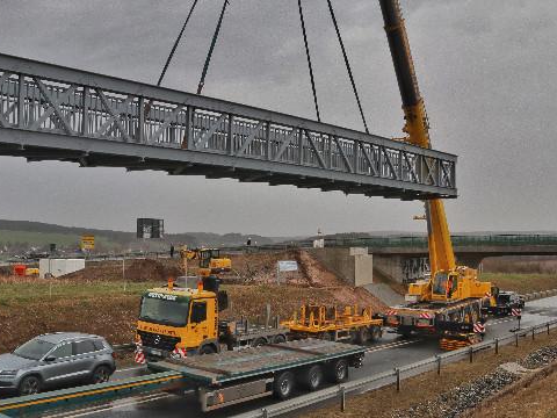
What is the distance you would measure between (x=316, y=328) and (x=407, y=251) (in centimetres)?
3315

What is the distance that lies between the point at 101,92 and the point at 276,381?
9.56 m

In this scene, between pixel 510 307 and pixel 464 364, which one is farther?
pixel 510 307

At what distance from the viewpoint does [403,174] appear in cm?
2980

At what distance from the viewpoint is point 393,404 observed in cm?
1527

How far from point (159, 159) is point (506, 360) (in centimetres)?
1524

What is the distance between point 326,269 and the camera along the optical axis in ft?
170

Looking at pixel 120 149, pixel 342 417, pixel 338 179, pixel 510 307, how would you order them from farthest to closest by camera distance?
pixel 510 307
pixel 338 179
pixel 120 149
pixel 342 417

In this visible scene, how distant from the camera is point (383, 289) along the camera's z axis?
2092 inches

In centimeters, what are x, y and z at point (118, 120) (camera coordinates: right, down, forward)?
(-474, -264, 1651)

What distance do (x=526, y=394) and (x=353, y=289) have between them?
108 ft

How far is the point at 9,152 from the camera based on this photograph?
49.1 feet

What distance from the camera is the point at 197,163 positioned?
18772mm

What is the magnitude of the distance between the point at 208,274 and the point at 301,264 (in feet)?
101

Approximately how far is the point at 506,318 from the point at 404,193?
15.0m

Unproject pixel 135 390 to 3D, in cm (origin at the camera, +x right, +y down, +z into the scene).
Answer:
(-322, 408, 1249)

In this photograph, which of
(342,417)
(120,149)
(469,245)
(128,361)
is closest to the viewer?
(342,417)

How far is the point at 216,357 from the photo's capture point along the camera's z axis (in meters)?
15.7

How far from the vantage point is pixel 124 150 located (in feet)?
54.8

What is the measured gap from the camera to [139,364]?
61.0 ft

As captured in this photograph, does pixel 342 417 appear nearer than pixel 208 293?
Yes

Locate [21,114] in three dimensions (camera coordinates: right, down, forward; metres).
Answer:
(-6.71, -2.47, 14.35)

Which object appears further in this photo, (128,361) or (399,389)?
(128,361)
